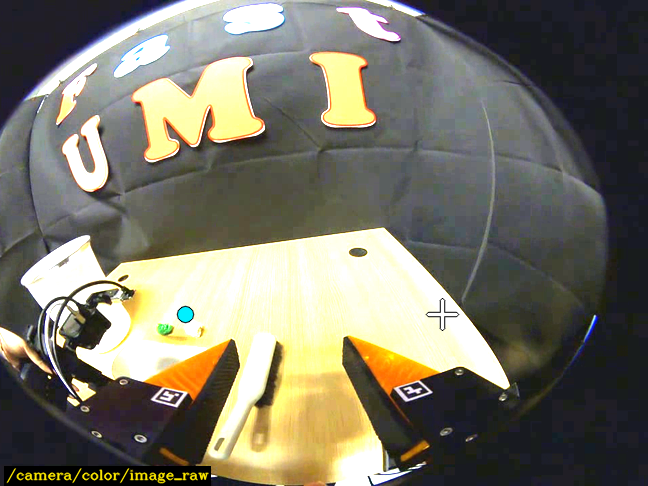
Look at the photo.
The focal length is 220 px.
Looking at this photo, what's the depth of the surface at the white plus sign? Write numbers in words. three hundred fifty-four millimetres
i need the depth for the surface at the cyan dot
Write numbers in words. three hundred eighty millimetres
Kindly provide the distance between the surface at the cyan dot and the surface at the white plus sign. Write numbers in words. five hundred eighteen millimetres
